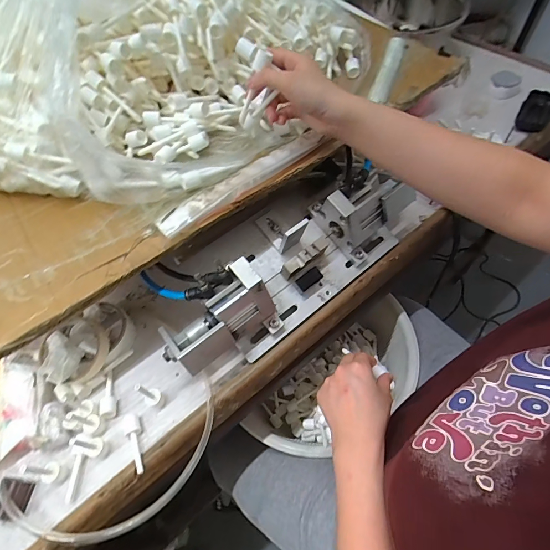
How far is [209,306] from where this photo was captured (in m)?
0.40

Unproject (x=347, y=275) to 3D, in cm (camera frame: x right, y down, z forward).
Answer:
(10.2, 0.0, 49.2)

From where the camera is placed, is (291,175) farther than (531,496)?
Yes

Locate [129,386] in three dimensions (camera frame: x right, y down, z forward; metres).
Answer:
(-0.189, 0.144, 0.452)

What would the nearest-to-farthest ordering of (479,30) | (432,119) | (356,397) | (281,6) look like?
(356,397) → (281,6) → (432,119) → (479,30)

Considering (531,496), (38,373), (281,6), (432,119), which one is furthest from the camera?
(432,119)

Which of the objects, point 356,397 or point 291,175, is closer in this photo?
point 356,397

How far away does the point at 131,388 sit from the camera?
0.45m

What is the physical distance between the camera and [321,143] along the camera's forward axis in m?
0.45

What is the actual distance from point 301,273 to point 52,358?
1.074 feet

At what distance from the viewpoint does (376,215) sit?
47.3 cm

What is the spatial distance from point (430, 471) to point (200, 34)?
548 millimetres

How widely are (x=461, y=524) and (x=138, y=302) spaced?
1.503 feet

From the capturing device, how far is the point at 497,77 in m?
0.71

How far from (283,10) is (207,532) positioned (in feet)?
3.92

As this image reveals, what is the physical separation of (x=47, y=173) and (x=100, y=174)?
2.60 inches

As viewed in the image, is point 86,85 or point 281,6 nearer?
point 86,85

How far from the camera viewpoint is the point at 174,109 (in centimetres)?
47.1

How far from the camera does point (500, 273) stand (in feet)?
4.12

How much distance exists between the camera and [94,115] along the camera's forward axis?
0.44 meters

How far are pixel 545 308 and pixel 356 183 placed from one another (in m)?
0.26

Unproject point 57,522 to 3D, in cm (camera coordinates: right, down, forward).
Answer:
(-22.9, 26.1, 36.7)

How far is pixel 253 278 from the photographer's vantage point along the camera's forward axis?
1.311 ft
